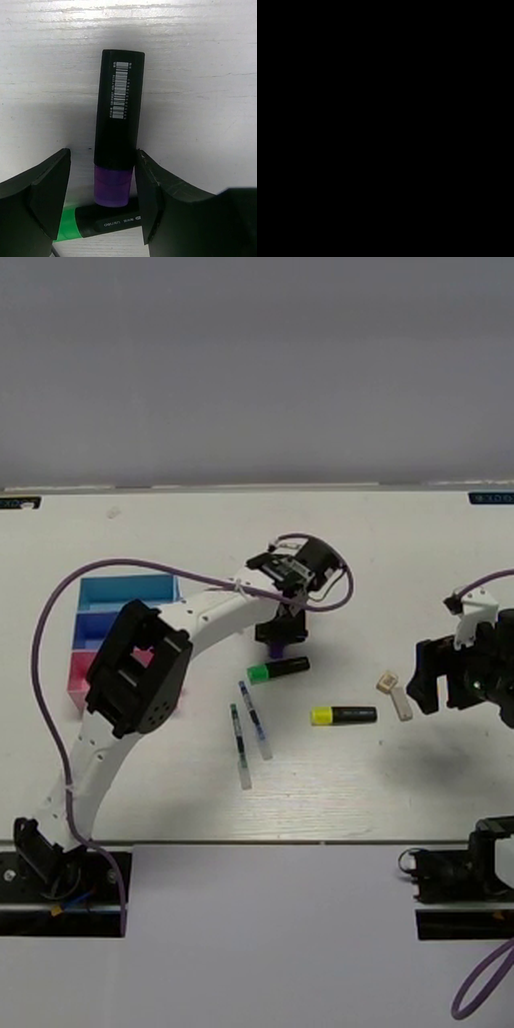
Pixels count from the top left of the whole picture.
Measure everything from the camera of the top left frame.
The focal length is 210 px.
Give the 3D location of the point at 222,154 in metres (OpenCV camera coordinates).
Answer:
(0.066, 0.018, 0.155)

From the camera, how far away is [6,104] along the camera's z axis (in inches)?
5.23

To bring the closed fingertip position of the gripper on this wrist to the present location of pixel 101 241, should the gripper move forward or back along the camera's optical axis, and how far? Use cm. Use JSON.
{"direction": "forward", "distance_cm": 3.9}

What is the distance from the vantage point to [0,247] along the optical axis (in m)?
0.06

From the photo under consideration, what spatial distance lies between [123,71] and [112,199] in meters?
0.08

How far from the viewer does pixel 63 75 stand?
5.02 inches

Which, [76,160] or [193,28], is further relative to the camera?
[76,160]

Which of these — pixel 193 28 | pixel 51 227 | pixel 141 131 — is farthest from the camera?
pixel 141 131

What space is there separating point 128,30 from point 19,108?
8.5cm

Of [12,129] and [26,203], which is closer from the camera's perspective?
[26,203]

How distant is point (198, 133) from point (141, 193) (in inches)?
2.42

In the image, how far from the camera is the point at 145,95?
0.14 m

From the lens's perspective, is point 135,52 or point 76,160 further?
point 76,160

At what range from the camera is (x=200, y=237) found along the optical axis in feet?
0.16

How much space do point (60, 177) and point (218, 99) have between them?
109 millimetres

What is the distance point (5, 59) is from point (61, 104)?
0.141 ft

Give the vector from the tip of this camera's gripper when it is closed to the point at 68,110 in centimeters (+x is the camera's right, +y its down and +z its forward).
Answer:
(-2.1, -3.0, -1.1)

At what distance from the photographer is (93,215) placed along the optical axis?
0.517 ft

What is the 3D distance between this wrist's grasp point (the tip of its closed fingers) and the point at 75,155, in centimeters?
2.0

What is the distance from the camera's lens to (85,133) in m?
0.14

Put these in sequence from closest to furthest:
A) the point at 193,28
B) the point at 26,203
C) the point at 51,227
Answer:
the point at 26,203, the point at 51,227, the point at 193,28

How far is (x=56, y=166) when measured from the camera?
110 millimetres

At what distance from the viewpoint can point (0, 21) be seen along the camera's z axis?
11.3cm

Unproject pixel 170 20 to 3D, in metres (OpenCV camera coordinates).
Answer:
(0.023, -0.060, 0.119)

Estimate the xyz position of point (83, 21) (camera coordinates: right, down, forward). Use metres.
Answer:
(-0.025, -0.060, 0.116)

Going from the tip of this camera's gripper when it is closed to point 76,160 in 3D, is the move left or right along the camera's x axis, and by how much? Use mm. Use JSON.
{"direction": "left", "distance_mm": 19}

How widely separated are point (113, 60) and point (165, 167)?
8.7 centimetres
